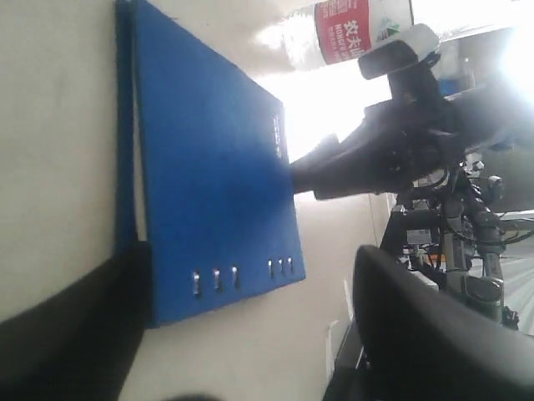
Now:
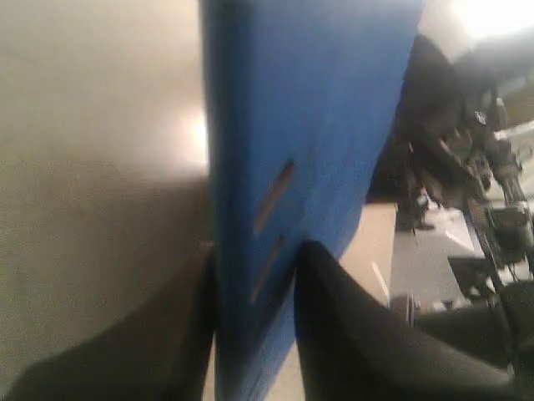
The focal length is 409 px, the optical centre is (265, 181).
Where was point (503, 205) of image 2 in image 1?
[480, 276]
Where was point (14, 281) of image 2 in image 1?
[56, 82]
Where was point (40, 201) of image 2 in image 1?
[93, 38]
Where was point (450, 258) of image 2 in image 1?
hidden
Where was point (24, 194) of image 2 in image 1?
[83, 25]
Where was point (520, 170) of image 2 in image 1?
[503, 248]
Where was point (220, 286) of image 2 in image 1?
on the gripper
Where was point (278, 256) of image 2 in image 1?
on the gripper
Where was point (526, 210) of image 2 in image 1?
[501, 285]
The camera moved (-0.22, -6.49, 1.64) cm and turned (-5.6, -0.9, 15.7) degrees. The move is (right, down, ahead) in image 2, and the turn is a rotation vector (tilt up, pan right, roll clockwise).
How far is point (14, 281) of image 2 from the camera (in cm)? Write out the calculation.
Match in image 1: (56, 82)
Lens distortion: small
With the camera's turn undone = (56, 82) rotated by (5.6, 0.9, -15.7) degrees = (35, 101)
Shift in y = 101 − 281 = -180 px
Pixels from centre = 101 − 181 = -80 px
Depth = (focal length × move down − pixels from centre × move ahead) ÷ shift = (409 × (-6.49) − (-80) × 1.64) ÷ (-180) = (-2654.41 − (-131.2)) ÷ (-180) = -2523.21 ÷ (-180) = 14.0 cm
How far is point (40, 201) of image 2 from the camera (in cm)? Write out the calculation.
Match in image 1: (93, 38)
Lens distortion: small
With the camera's turn undone = (93, 38) rotated by (5.6, 0.9, -15.7) degrees = (56, 47)
Shift in y = 47 − 201 = -154 px
Pixels from centre = 47 − 181 = -134 px
Depth = (focal length × move down − pixels from centre × move ahead) ÷ shift = (409 × (-6.49) − (-134) × 1.64) ÷ (-154) = (-2654.41 − (-219.76)) ÷ (-154) = -2434.65 ÷ (-154) = 15.8 cm
